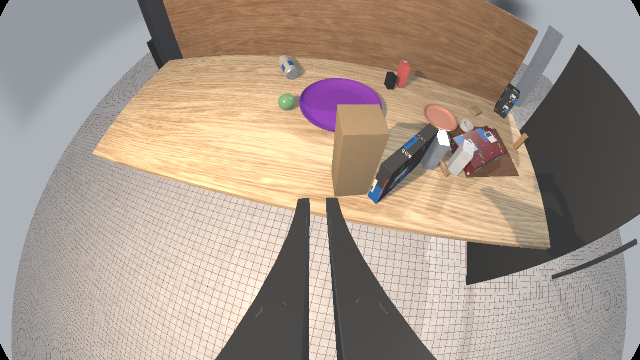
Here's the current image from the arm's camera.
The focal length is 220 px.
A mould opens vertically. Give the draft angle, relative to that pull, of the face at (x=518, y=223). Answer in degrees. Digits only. 90
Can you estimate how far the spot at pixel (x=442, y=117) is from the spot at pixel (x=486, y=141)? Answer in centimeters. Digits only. 18.6
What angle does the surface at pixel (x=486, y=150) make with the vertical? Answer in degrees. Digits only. 90
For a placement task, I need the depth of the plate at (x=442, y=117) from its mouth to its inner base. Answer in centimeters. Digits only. 1.3
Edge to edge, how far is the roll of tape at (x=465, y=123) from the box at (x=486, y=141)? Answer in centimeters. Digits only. 1.7
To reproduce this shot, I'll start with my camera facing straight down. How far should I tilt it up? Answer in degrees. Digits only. 30
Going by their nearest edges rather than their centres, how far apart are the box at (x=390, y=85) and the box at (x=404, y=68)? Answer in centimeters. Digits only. 2.5
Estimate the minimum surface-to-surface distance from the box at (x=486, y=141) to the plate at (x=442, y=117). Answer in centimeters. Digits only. 3.9
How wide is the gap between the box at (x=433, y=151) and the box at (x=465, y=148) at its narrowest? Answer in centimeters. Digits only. 4.7
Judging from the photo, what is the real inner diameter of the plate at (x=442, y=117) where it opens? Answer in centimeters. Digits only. 12.9
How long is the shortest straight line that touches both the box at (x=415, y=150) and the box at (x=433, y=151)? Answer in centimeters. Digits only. 1.1
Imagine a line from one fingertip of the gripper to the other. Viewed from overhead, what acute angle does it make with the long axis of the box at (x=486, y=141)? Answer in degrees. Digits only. 20
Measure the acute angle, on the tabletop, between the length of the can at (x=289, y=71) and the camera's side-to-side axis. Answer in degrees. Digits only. 67
